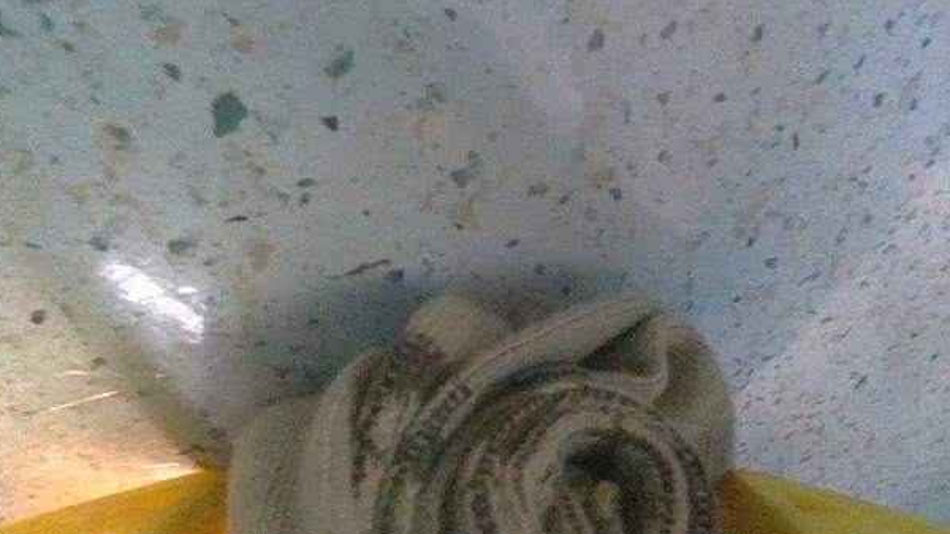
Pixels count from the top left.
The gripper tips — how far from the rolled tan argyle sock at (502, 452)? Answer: About 2.3 cm straight-line.
